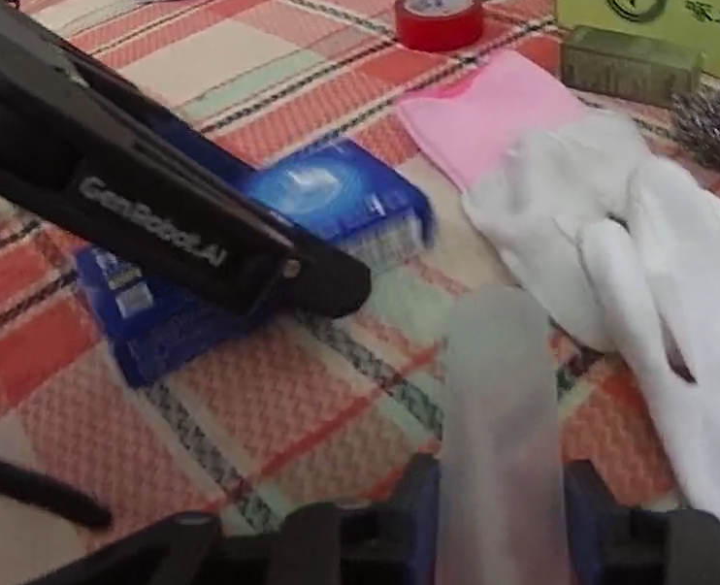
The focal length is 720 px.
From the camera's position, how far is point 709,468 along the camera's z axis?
14.3cm

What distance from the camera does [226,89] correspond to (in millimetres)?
346

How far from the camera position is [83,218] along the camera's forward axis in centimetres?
12.8

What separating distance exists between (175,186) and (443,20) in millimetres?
251

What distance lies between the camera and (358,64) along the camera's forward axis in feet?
1.141

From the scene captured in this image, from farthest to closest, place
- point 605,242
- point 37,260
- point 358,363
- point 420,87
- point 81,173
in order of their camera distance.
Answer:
point 420,87 → point 37,260 → point 358,363 → point 605,242 → point 81,173

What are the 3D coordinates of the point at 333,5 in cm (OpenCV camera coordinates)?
(-2.1, -17.2, 41.1)

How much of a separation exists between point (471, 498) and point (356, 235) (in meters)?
0.106

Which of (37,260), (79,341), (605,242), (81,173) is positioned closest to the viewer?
(81,173)

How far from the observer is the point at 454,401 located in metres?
0.149

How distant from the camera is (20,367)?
0.713 feet

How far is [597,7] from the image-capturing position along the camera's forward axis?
32.5cm

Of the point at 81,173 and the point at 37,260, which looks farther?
the point at 37,260

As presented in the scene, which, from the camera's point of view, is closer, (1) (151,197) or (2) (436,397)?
(1) (151,197)

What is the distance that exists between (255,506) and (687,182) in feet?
0.456

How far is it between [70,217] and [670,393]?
134 millimetres

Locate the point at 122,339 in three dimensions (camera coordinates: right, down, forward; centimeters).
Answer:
(-6.4, 1.2, 18.5)

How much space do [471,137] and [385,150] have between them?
37 millimetres

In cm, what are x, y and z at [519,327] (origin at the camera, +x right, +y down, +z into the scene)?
(4.0, 0.9, 17.8)

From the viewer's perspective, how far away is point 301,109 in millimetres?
321

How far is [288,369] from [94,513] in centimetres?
6.8

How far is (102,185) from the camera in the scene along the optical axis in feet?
0.413
